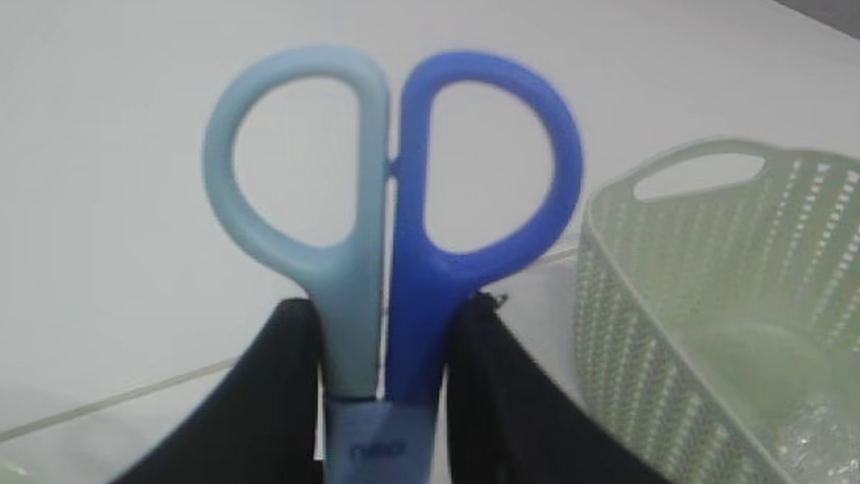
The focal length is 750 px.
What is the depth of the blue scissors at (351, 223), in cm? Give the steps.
Real size ≈ 5.2 cm
Opposite edges: (220, 219), (561, 231)
Apparent size = sqrt((561 - 220)^2 + (231 - 219)^2) = 341 px
Depth = focal length * real size / apparent size = 750 * 5.2 / 341 = 11.4 cm
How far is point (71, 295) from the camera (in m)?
0.365
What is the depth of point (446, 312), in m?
0.111
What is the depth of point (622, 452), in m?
0.077
